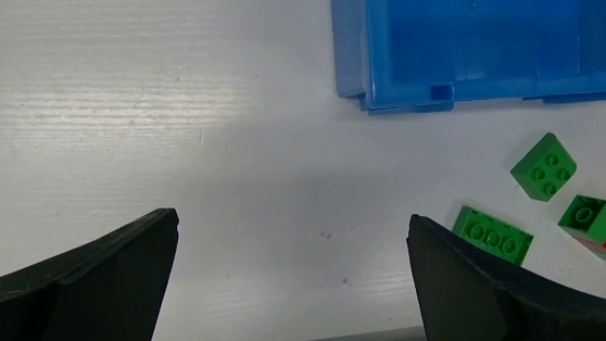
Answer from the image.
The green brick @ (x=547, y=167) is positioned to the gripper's right.
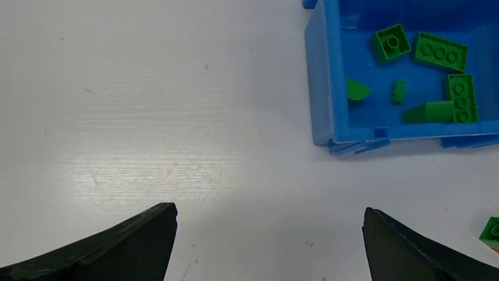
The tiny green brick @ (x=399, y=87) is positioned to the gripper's right.
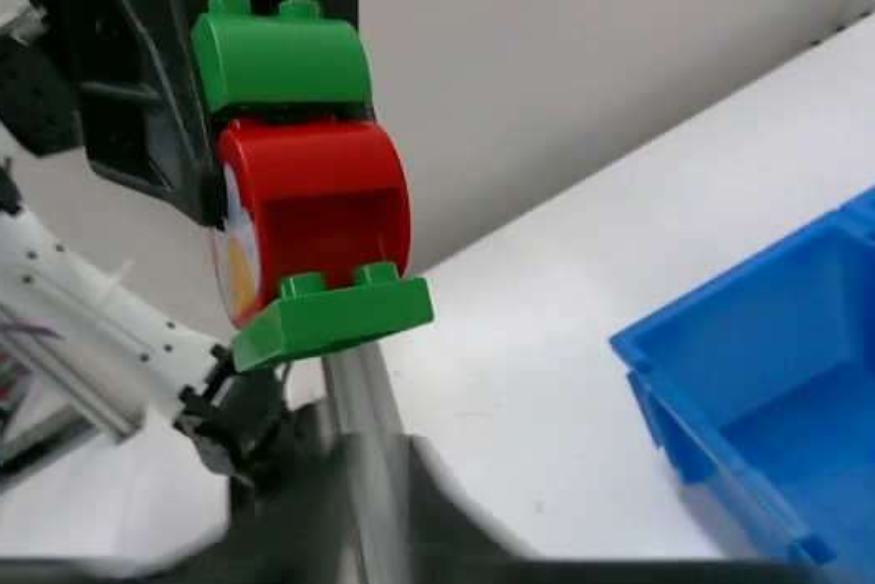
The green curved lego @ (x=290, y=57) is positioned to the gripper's left.
